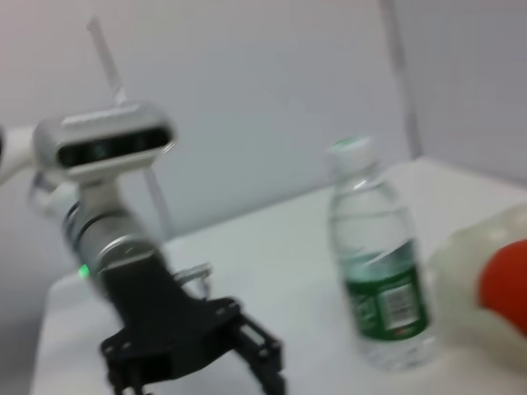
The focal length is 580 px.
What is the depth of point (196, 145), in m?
0.866
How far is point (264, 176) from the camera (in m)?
0.899
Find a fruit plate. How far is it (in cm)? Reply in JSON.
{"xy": [456, 263], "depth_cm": 48.2}
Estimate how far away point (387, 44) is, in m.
0.865
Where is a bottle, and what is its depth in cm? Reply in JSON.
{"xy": [373, 241], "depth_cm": 41.3}
